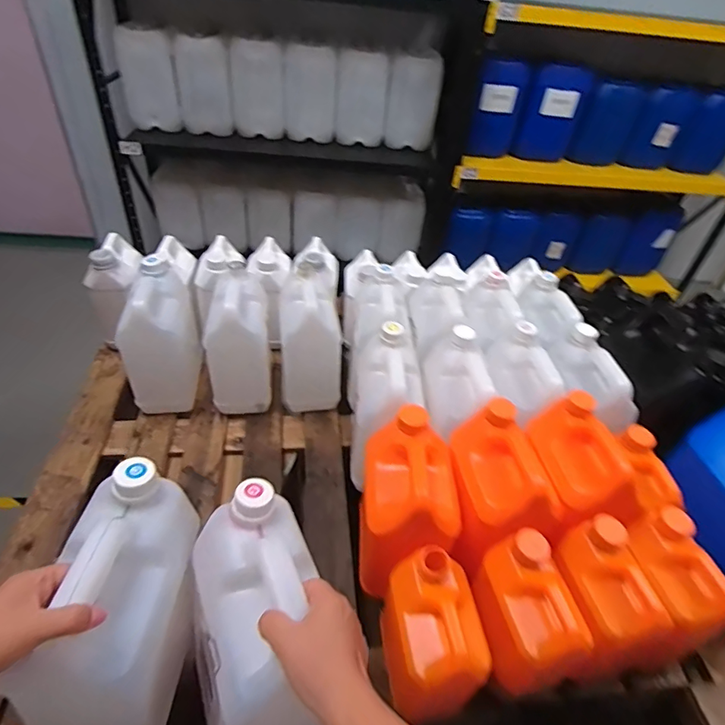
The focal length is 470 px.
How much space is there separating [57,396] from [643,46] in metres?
3.015

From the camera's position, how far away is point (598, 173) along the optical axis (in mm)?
2411

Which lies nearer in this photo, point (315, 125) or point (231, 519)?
point (231, 519)

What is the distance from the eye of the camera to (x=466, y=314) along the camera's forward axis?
109.4cm

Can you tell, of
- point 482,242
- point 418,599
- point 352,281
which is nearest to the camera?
point 418,599

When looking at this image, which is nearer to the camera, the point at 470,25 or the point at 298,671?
the point at 298,671

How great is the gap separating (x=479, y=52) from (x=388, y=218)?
2.818ft

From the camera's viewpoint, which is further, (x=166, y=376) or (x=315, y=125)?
(x=315, y=125)

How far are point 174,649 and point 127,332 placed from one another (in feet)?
2.028

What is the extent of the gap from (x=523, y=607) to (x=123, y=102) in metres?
2.380

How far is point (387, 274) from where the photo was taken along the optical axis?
3.353 feet

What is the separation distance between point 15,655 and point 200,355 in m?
0.774

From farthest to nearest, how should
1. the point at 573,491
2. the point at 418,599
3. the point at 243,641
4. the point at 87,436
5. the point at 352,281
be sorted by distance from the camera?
the point at 352,281, the point at 87,436, the point at 573,491, the point at 418,599, the point at 243,641

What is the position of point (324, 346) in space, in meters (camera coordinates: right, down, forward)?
(-0.078, -0.034, 0.972)

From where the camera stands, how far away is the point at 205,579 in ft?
1.545

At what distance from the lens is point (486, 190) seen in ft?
7.968

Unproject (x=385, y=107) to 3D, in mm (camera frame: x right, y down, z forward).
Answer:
(107, -1189, 2200)

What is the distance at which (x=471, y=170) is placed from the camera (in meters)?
2.311

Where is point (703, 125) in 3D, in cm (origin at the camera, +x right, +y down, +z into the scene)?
(160.6, -111.6, 222.6)

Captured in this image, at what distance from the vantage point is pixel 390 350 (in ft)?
2.721

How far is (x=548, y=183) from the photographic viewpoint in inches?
95.56

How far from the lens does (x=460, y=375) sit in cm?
85.5

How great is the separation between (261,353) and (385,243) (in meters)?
1.820
